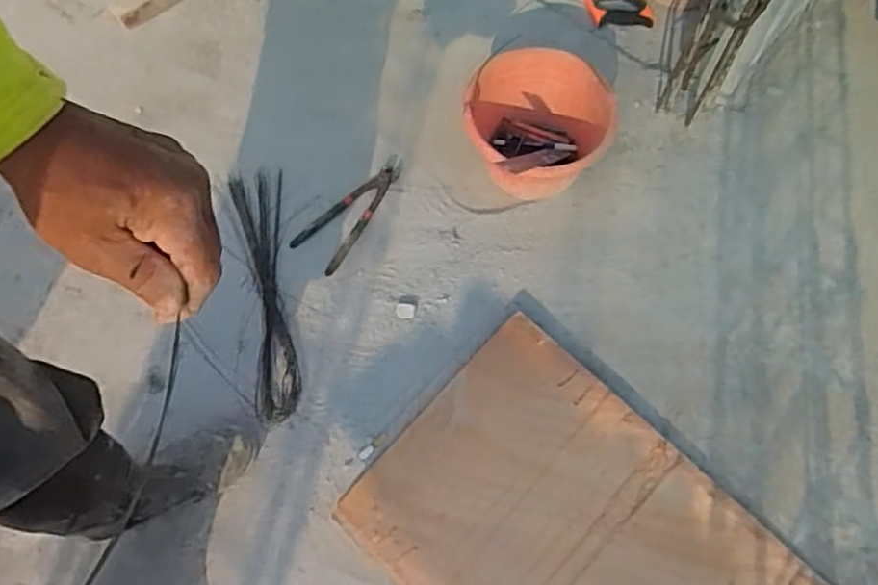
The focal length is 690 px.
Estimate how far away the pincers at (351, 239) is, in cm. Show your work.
Edge pixels: (400, 172), (324, 270)
True size ≈ 21.4 cm
Apparent size = √((400 − 324)² + (270 − 172)²) = 124 px
Depth = focal length × true size ÷ apparent size = 690 × 21.4 ÷ 124 = 119.1 cm
